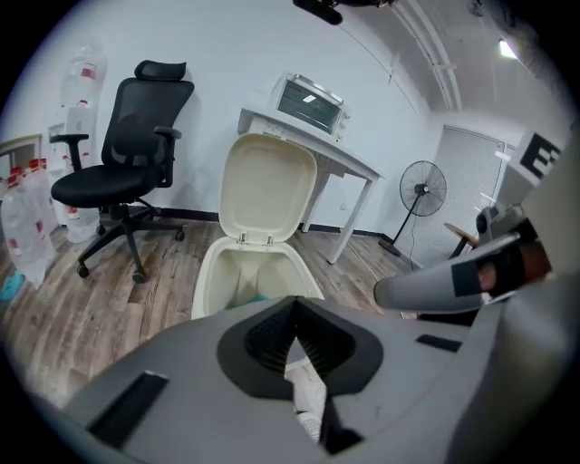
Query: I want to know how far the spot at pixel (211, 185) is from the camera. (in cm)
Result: 91.2cm.
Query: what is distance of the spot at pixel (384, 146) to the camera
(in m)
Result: 1.321m.
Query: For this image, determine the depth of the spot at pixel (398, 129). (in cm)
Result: 125.3cm.
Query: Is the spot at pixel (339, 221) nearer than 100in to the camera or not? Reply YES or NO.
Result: YES.
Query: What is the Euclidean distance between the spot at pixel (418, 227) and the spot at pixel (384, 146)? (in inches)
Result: 55.7in.
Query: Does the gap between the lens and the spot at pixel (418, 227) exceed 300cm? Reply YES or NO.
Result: NO.
